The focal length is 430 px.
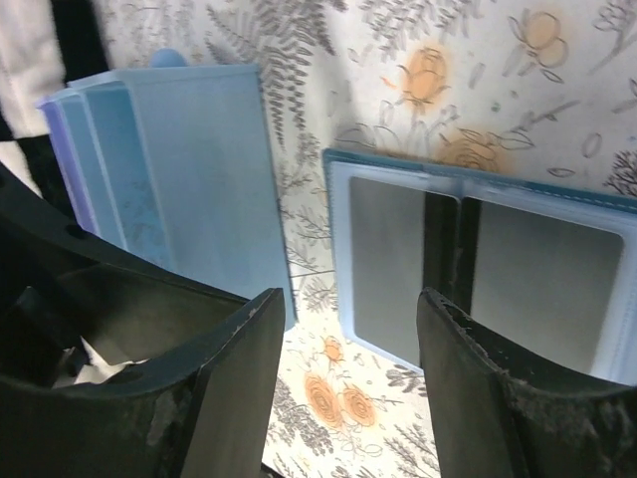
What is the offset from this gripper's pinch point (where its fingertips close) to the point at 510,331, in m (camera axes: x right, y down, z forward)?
(0.059, 0.014, 0.003)

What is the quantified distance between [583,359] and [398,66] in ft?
0.413

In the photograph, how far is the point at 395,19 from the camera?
0.163 metres

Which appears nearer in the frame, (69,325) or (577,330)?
(577,330)

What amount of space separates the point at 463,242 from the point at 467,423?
0.289 feet

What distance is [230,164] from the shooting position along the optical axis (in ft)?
0.789

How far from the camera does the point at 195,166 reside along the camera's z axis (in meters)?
0.227

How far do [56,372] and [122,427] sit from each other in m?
0.166

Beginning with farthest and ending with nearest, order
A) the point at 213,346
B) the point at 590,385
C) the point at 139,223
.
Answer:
the point at 139,223
the point at 213,346
the point at 590,385

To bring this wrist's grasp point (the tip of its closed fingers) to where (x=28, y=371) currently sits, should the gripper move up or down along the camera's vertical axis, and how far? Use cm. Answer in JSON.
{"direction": "down", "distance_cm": 3.2}

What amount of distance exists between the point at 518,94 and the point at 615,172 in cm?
3.9

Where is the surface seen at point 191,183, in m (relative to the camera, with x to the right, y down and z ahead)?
(-0.064, -0.028, 0.226)

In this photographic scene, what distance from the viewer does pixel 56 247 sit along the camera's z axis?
0.166m

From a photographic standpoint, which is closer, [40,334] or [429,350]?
[429,350]

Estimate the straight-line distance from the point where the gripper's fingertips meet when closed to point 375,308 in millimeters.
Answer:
61

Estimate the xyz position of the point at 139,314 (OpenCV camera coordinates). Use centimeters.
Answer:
(-7.3, 3.1, 18.3)

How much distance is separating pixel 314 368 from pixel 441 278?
0.156m

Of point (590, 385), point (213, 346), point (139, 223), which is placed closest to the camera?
point (590, 385)

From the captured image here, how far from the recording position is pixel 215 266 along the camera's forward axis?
0.245 metres

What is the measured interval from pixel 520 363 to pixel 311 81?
0.171m

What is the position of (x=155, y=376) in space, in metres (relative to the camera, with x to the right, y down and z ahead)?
(-0.028, 0.024, 0.075)

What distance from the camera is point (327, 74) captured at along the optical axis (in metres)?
0.200

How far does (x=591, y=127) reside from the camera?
12.1cm

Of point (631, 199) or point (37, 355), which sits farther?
point (37, 355)

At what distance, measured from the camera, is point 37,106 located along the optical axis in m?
0.353

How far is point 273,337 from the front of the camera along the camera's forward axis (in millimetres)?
131

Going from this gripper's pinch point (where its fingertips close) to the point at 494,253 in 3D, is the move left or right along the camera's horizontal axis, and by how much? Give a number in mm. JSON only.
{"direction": "right", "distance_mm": 52}
